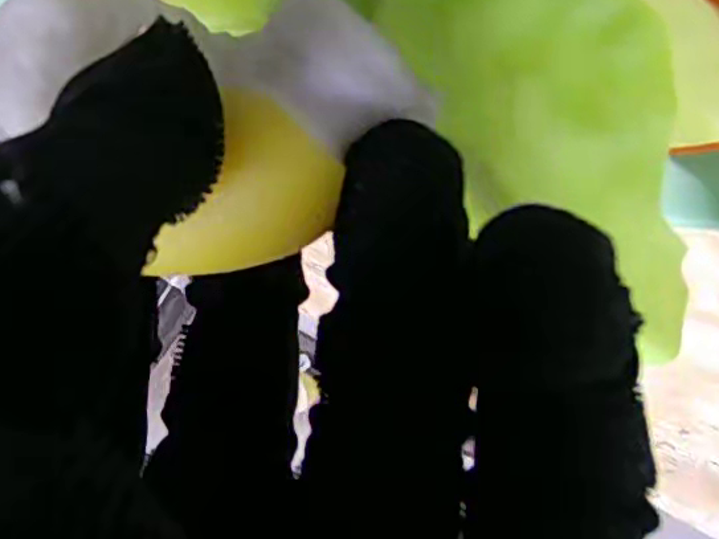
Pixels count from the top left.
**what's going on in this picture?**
black gripper fingers are up close to a yellow and white thing that looks like a toy fried egg, with a bright green wavy-edged piece next to it.

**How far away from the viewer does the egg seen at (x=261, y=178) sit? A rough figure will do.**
11 cm or so.

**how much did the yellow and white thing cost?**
can't tell from the photo

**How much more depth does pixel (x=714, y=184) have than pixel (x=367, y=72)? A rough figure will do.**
The gap is 5 cm.

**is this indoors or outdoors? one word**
indoors

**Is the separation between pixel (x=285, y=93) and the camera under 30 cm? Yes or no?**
yes

